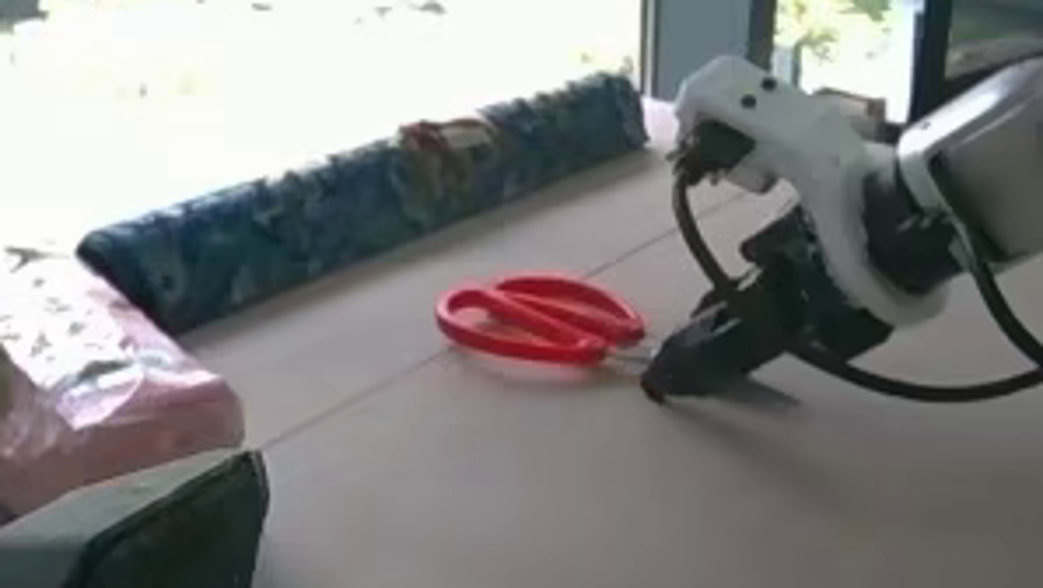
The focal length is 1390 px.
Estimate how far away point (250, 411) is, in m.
0.521
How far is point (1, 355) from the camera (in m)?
0.443
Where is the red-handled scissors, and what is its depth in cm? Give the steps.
Position in the image: (540, 316)
Edge pixels: (439, 305), (644, 330)
Apparent size = √((644 - 439)² + (330 - 305)²) = 207 px
Actual size ≈ 9.0 cm
Depth = focal length · actual size / apparent size = 1390 · 9.0 / 207 = 60.4 cm
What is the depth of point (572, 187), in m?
0.766
